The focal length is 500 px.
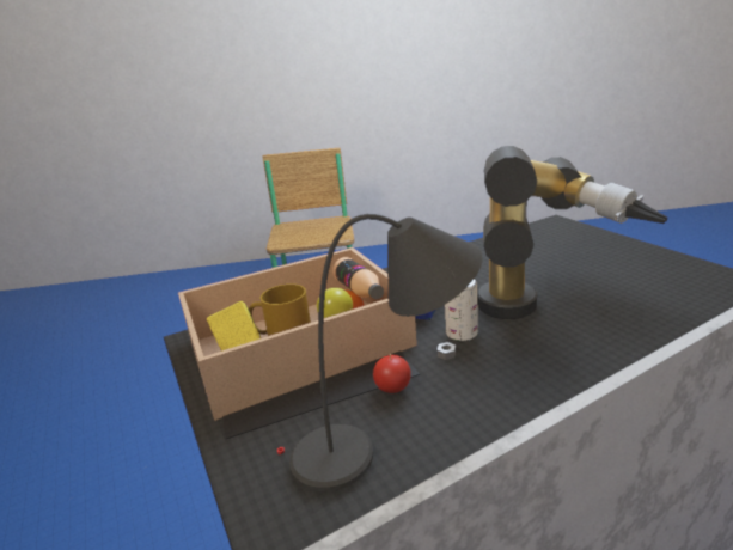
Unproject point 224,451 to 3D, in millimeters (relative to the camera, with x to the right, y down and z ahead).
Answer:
(-221, 276, 831)

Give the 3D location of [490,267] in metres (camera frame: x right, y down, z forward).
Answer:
(0.275, -0.016, 1.096)

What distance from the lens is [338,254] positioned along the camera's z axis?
48.11 inches

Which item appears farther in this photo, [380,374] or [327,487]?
[380,374]

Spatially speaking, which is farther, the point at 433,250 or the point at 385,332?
the point at 385,332

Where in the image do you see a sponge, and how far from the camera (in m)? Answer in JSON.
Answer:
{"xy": [233, 327], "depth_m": 1.017}

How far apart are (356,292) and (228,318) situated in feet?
0.848

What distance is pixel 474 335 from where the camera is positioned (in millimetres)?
1030

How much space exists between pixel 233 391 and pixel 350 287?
322mm

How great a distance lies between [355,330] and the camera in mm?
962

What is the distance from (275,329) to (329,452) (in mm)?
334

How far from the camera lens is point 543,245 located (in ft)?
4.706

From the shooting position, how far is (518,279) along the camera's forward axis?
1078 mm

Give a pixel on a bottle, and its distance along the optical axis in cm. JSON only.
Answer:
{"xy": [358, 279], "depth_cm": 106.6}

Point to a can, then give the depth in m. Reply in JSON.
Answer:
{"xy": [463, 315], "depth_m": 1.002}

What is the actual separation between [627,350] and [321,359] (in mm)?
607

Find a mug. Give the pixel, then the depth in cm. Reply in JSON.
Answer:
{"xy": [282, 312], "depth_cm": 102.1}

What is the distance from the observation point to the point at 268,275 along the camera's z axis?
116.6 cm

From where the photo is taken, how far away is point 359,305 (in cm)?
109.4

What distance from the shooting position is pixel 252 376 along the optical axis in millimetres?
903

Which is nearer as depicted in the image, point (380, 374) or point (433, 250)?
point (433, 250)
